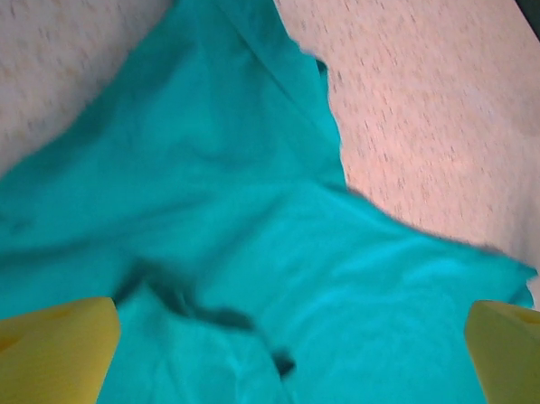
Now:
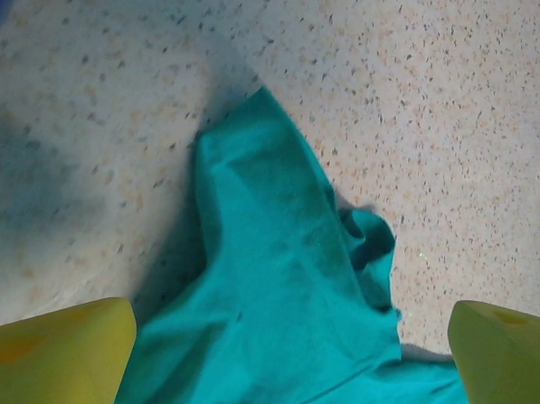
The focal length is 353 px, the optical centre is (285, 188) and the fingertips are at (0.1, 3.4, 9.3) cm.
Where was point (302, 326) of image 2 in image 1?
[257, 116]
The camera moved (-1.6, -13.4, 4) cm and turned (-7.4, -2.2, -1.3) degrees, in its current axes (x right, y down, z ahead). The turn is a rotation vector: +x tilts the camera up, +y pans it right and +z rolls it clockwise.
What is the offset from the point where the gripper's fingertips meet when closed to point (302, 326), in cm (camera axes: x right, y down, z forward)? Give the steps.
Match in image 1: (257, 116)
Lens distortion: small
Corrected for the turn = (257, 116) rotated by (7.4, 2.2, 1.3) degrees = (272, 67)
Disparity in y = 67 - 326 = -259 px
Pixels from centre = 67 - 188 = -121 px
Depth = (focal length * move down - pixels from centre * move ahead) / disparity = (353 * (-13.4) - (-121) * 4) / (-259) = (-4730.2 - (-484)) / (-259) = -4246.2 / (-259) = 16.4 cm
Right of the camera = (x - centre x) * depth / focal length = (302 - 285) * 16.4 / 353 = 0.8 cm
Down from the camera = (y - centre y) * depth / focal length = (326 - 188) * 16.4 / 353 = 6.4 cm
From the fingertips = (right, down, depth) - fingertips = (0.8, 6.4, 16.4) - (0.1, 3.4, 9.3) = (0.7, 3.0, 7.1) cm
Between the fingers? no
